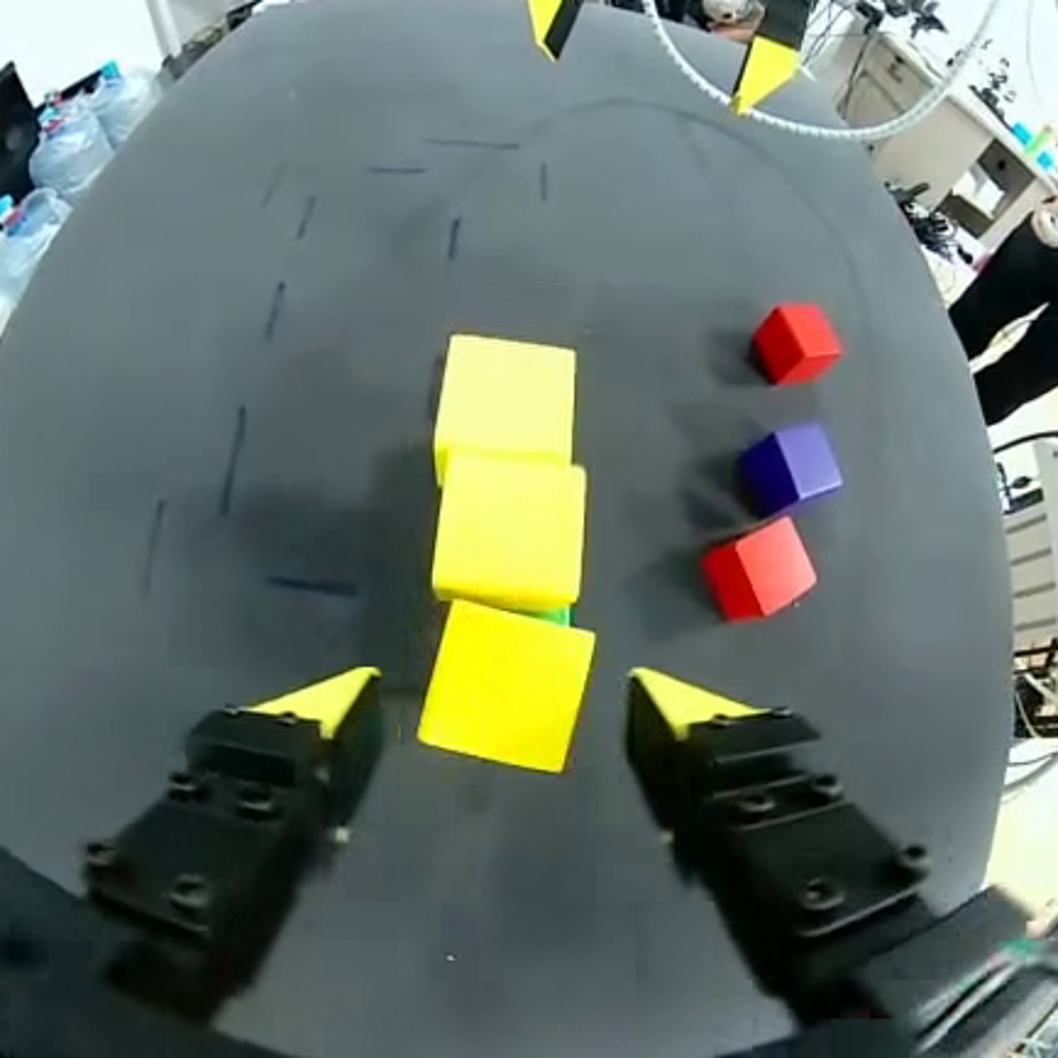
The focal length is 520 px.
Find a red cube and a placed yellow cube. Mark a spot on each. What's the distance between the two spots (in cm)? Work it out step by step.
Red cube: pixel (763, 570), depth ≈ 17.1 cm
Placed yellow cube: pixel (509, 531), depth ≈ 10.7 cm
Difference across the image ≈ 9.8 cm
Depth difference = 17.1 - 10.7 = 6.4 cm
Distance = √(difference across the image² + depth difference²) = √(9.8² + 6.4²) = 11.7 cm
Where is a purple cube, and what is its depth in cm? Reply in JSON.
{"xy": [790, 470], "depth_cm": 18.5}
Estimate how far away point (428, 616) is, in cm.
18.6
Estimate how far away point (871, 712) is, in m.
0.184
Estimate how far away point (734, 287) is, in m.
0.253
